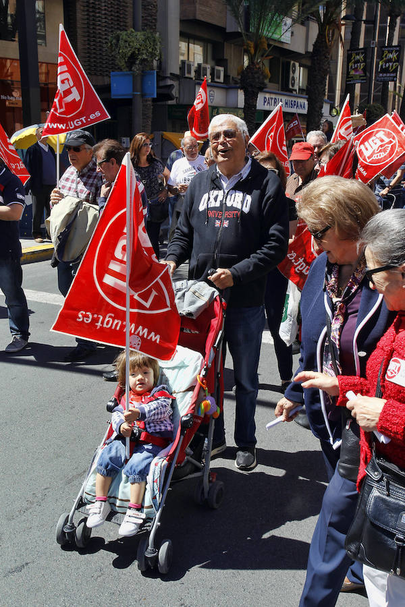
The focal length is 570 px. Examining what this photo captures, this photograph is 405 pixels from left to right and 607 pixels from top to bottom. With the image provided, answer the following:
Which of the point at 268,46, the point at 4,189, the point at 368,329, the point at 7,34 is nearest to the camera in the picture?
the point at 368,329

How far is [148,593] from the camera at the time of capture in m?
2.74

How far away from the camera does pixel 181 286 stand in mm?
3484

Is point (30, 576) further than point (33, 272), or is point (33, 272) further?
point (33, 272)

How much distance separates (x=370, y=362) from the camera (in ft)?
6.58

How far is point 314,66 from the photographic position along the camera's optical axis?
19.9m

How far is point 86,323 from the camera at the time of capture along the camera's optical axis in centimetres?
289

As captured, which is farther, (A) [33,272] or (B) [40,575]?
(A) [33,272]

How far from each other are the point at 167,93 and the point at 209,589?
17603 mm

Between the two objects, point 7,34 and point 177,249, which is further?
point 7,34

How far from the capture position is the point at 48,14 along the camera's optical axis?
17609 mm

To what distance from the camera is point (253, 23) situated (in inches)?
774

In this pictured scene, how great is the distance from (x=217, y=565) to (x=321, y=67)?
65.0ft

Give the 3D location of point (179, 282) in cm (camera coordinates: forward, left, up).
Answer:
(356, 14, 13)

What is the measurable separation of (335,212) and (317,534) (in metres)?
1.32

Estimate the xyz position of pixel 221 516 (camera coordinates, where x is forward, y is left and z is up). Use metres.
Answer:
(3.38, -0.11, -1.26)

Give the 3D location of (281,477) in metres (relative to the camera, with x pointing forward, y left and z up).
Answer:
(3.83, -0.53, -1.16)

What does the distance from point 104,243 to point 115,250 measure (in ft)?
0.22

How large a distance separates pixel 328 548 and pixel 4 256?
456cm

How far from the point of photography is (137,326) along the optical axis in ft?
9.55

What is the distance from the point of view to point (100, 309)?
114 inches

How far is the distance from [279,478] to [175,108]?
2008 cm

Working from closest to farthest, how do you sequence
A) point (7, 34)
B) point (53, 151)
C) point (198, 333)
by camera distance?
1. point (198, 333)
2. point (53, 151)
3. point (7, 34)
